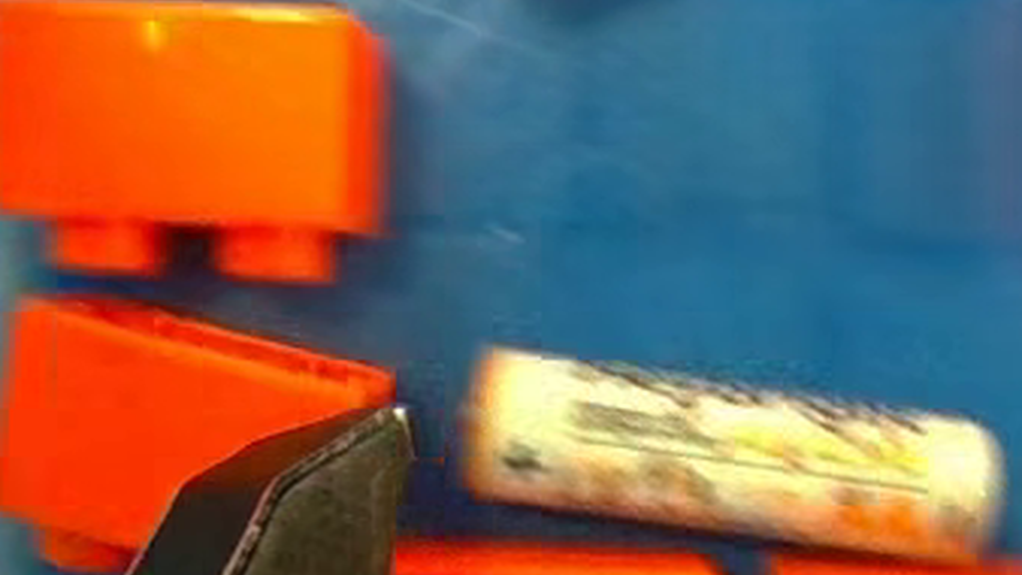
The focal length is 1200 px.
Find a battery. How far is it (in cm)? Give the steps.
Pixel: (633, 443)
Endpoints: (465, 419), (1001, 495)
Size in the image = sqrt((1001 - 465)^2 + (495 - 419)^2) = 541 px
True size ≈ 5.7 cm
Depth = focal length * true size / size in the image = 1200 * 5.7 / 541 = 12.6 cm
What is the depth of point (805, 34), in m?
0.131
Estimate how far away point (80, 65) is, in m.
0.110
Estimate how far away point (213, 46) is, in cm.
11.1
